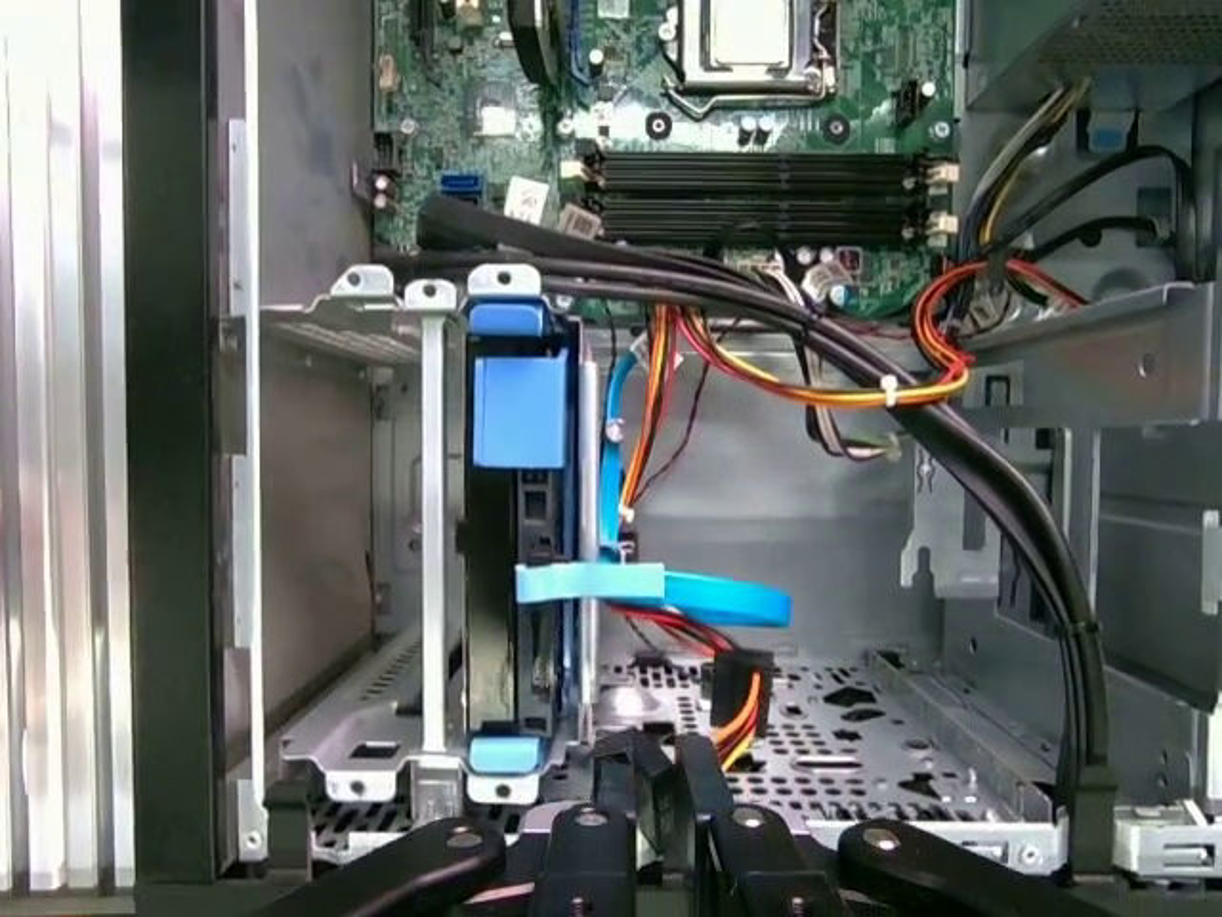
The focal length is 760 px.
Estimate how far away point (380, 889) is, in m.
0.09
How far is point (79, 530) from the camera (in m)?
0.35
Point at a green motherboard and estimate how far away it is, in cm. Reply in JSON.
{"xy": [455, 106], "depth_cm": 31.9}
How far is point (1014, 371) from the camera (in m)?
0.27
